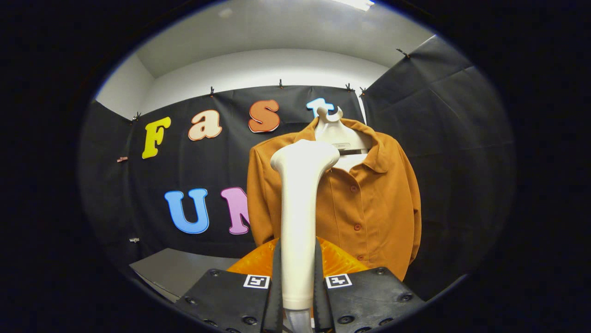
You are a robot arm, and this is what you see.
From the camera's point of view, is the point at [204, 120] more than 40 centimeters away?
yes
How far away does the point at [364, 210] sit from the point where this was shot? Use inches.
12.2
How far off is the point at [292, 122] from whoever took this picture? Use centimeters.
93.8
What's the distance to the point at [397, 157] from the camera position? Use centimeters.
35.2
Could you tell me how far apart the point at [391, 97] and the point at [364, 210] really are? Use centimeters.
99.7
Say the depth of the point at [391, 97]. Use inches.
31.2
